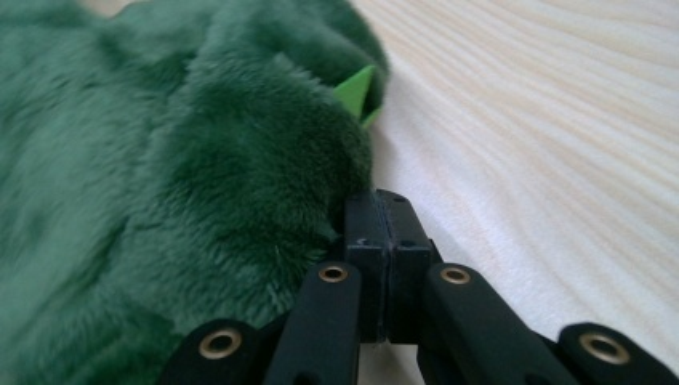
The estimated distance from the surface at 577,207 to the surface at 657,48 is 3 inches.
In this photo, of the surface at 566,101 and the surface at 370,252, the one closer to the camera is the surface at 370,252.
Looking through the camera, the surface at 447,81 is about 6 inches away.
